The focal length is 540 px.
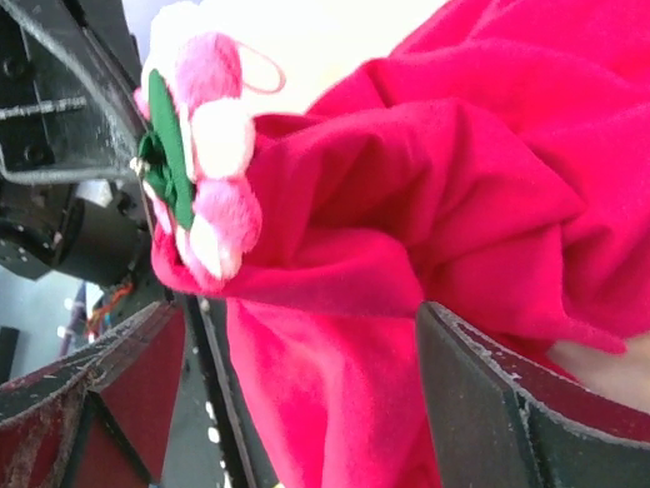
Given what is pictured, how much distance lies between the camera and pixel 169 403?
0.433 feet

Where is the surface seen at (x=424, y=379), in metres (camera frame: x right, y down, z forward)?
(0.025, 0.035, 0.139)

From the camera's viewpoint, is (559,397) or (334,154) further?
(334,154)

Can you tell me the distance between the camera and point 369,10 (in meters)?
0.37

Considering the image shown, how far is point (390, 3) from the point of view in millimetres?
361

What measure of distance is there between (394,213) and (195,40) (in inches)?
3.69

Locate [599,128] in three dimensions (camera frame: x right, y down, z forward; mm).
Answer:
(101, -43, 200)

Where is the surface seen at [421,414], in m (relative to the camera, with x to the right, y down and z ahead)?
(0.033, 0.059, 0.187)

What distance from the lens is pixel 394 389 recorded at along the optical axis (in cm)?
18.6

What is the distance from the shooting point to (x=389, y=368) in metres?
0.19

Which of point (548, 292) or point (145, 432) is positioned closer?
point (145, 432)

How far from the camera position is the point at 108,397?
0.09m

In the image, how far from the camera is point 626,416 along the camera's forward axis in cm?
7.6

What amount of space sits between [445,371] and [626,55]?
17.7cm

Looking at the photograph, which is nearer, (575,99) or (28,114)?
(28,114)

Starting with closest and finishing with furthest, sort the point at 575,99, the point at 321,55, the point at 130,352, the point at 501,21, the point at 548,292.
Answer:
the point at 130,352 → the point at 548,292 → the point at 575,99 → the point at 501,21 → the point at 321,55

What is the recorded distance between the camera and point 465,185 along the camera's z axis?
0.607 ft

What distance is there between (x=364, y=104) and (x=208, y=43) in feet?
0.52

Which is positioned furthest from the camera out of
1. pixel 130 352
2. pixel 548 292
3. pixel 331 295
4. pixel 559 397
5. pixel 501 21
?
pixel 501 21

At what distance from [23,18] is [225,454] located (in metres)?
0.25

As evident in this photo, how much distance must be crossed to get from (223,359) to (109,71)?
0.24 meters

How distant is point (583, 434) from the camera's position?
0.06m

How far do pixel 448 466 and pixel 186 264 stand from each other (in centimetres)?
7.5
